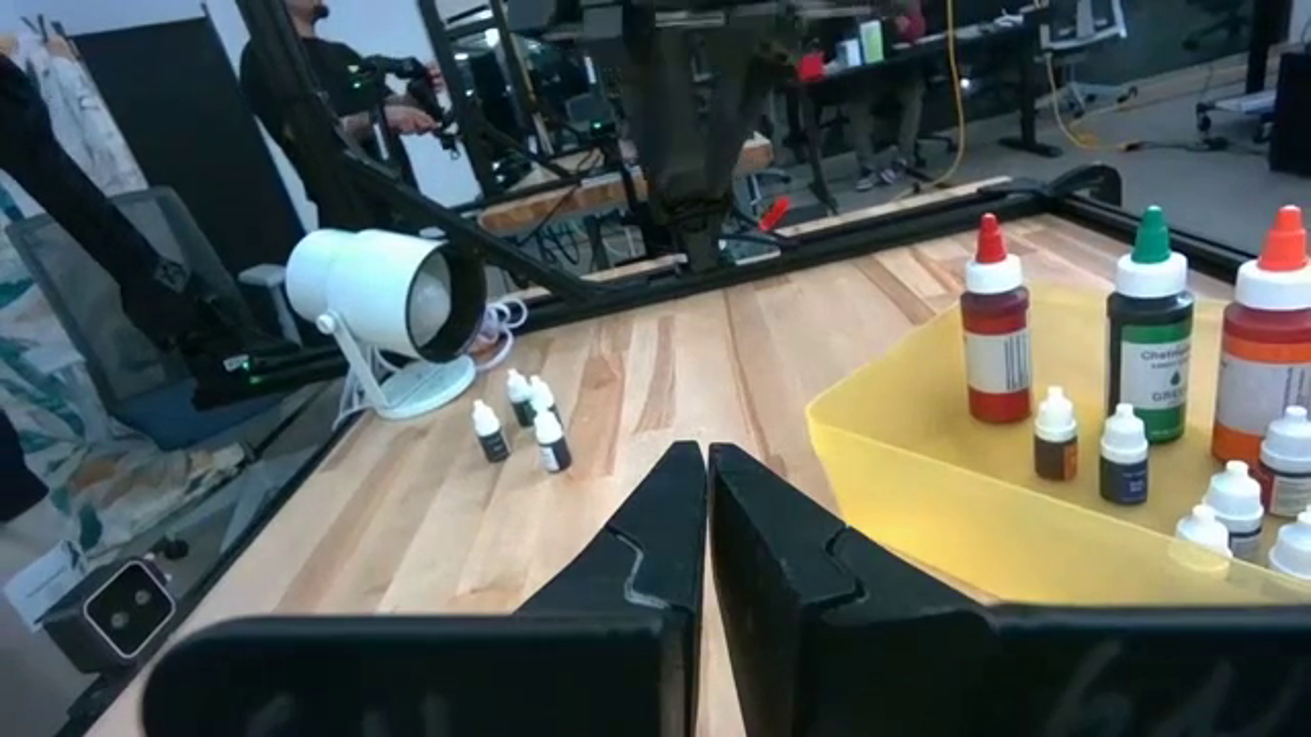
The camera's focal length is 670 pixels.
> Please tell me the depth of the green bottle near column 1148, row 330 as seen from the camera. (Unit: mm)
311 mm
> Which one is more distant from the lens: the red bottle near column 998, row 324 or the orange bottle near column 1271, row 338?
the red bottle
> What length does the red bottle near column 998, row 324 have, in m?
0.121 m
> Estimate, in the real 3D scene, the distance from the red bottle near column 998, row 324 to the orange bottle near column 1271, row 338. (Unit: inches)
4.4 in
